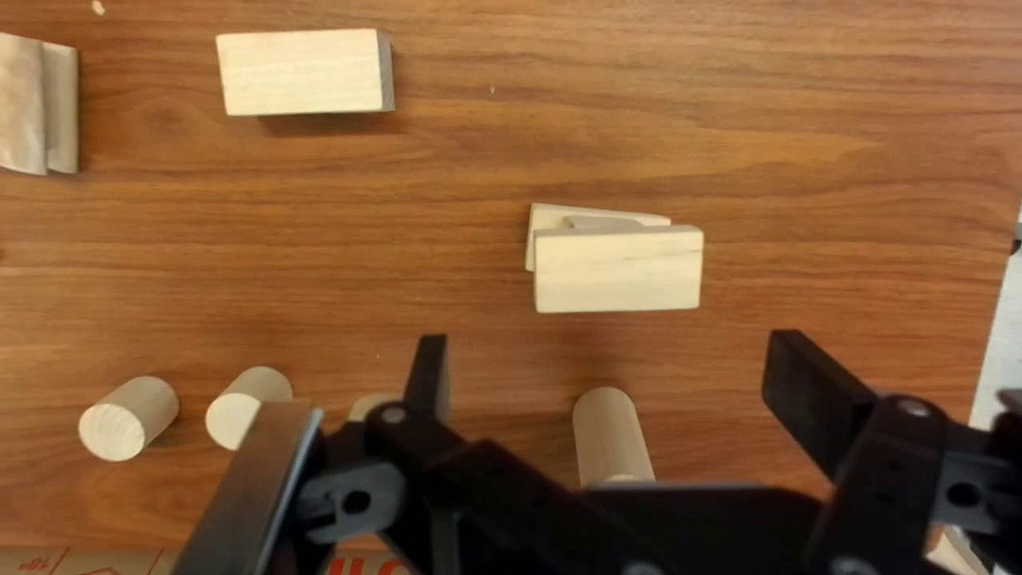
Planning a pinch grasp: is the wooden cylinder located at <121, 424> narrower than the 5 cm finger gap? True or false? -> True
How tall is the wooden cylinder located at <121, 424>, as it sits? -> It stands 3.0 cm high.
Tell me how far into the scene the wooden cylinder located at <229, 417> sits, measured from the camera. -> Its depth is about 25.7 cm.
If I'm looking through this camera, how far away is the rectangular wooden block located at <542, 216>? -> I'd say 25.2 cm.
